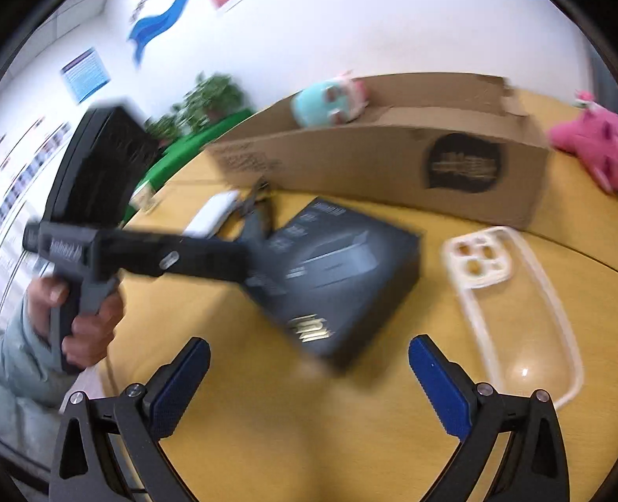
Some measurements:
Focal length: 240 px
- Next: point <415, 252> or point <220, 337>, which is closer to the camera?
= point <415, 252>
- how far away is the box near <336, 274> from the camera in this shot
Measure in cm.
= 14.3
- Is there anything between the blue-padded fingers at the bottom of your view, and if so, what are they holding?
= No, the blue-padded fingers are open and not holding anything.
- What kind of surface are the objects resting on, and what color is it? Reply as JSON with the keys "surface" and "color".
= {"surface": "tabletop", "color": "yellowish tan"}
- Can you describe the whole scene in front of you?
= You are looking over a yellowish tan tabletop with a small black box in the middle, a clear phone case with a white edge on the right, and an open cardboard box with a turquoise and pink plush toy behind them. On the left, a person's hand holds a black gripper device whose jaws reach toward the black box, while your own two blue-padded fingers are open at the bottom. A pink plush toy sits at the right edge, and there are green plants and a white wall in the background.
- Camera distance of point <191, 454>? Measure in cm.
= 12.1
